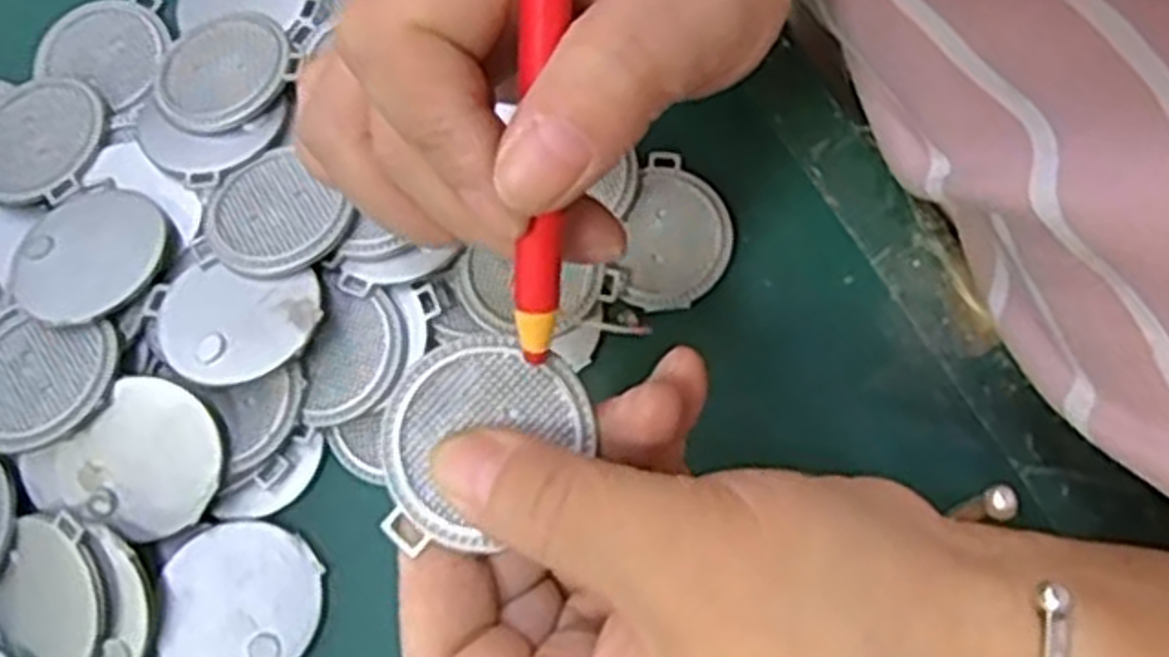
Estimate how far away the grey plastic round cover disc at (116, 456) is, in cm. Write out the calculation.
Edge pixels: (17, 463), (223, 462)
Physical span ≈ 5.3 cm
Span in pixels = √((223 − 17)² + (463 − 462)²) = 206 px
Focal length ≈ 1100 px
Distance = focal length × physical span ÷ span in pixels = 1100 × 5.3 ÷ 206 = 28.3 cm
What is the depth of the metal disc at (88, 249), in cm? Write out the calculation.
Edge pixels: (13, 256), (164, 256)
Physical span ≈ 4.0 cm
Span in pixels = 164 − 13 = 151 px
Distance = focal length × physical span ÷ span in pixels = 1100 × 4.0 ÷ 151 = 29.1 cm
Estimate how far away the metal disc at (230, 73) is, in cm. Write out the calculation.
Edge pixels: (158, 74), (289, 74)
Physical span ≈ 3.8 cm
Span in pixels = 289 − 158 = 131 px
Distance = focal length × physical span ÷ span in pixels = 1100 × 3.8 ÷ 131 = 31.9 cm
